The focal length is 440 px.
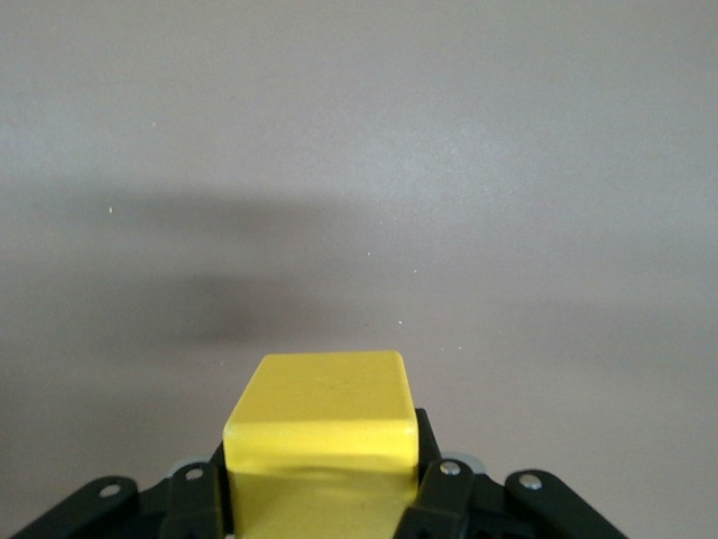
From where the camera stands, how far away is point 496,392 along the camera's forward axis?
390mm

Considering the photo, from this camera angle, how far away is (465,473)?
11.2 centimetres

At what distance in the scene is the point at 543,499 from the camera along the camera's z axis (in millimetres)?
100

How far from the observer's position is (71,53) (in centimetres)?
32.4

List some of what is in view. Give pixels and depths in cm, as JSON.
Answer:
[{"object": "yellow block", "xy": [322, 440], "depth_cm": 11.0}]

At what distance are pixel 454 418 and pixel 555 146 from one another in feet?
0.818

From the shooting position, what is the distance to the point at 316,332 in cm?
37.1

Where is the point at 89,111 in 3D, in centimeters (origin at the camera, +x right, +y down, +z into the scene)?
(-21.0, -12.3, 33.1)

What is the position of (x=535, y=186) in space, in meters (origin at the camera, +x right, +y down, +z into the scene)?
(0.144, -0.070, 0.358)

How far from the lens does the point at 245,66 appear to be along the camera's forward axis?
1.086 feet

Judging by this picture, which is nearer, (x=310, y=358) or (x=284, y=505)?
(x=284, y=505)

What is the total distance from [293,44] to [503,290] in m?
0.261

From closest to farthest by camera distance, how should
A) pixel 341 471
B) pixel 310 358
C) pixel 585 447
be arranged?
1. pixel 341 471
2. pixel 310 358
3. pixel 585 447

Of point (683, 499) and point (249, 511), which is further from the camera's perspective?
point (683, 499)

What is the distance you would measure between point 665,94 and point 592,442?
1.018 ft

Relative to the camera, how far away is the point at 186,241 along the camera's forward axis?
0.353 metres

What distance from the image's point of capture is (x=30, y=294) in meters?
0.354

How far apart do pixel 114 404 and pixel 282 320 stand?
0.165m
